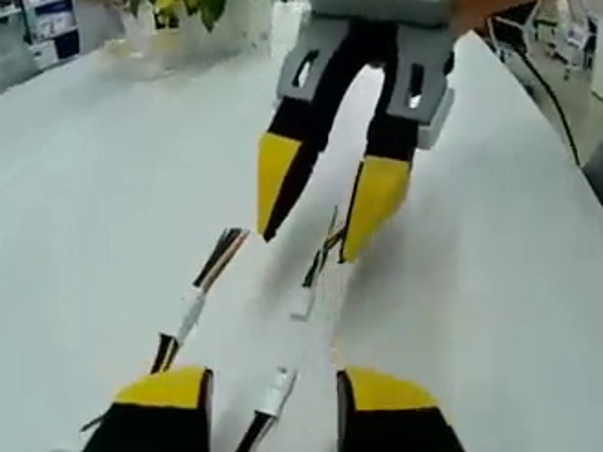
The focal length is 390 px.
Prompt: Report the depth difference of the point at (602, 249) with respect to the point at (279, 161). (Unit: cm)
Response: 2.8

Prompt: What's the camera's distance to the point at (198, 341), in cm?
Response: 18.3

Prompt: Which lies at a shorter distance from the camera: the point at (583, 118) or the point at (591, 286)?
Response: point at (591, 286)

Prompt: Estimate depth: the point at (303, 213). (Unit: cm)
Response: 26.5

Prompt: depth of the point at (457, 118)
(Unit: cm)
Response: 38.6

